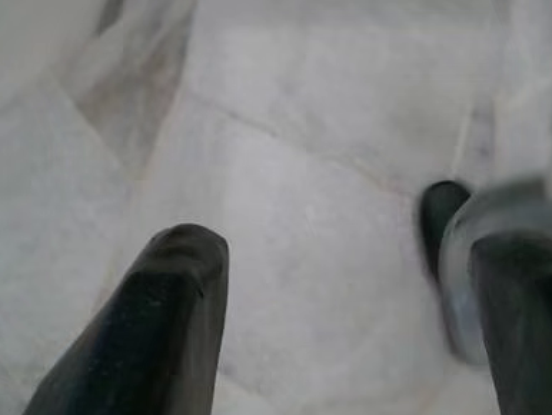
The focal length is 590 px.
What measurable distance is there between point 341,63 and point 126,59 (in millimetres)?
251

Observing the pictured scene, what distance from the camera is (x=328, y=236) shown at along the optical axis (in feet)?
2.11

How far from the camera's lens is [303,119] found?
25.27 inches

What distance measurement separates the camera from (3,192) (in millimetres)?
728

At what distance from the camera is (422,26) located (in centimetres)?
61.1

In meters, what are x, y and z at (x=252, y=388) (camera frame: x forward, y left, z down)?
(0.671, 0.027, 0.210)

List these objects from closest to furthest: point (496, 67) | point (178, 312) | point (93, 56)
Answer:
point (178, 312), point (496, 67), point (93, 56)

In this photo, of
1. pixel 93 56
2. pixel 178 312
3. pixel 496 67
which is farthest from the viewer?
pixel 93 56

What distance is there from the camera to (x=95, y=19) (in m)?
0.69

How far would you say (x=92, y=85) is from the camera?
695mm

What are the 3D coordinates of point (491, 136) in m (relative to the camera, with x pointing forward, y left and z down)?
(0.601, -0.229, -0.076)

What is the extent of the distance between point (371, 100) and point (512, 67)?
0.498 feet

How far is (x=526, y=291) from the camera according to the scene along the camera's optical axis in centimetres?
7.6

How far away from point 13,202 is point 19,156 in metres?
0.06

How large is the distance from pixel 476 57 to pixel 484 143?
9.1cm

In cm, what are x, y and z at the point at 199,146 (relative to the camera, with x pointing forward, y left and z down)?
(67.0, 8.7, -7.0)

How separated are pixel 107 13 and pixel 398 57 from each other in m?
0.34

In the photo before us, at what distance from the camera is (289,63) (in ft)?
2.11

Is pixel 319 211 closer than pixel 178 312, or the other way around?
pixel 178 312

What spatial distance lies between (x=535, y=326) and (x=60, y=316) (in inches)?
28.46

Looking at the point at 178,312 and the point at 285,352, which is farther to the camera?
the point at 285,352

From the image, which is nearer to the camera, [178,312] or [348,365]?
[178,312]

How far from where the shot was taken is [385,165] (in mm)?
625
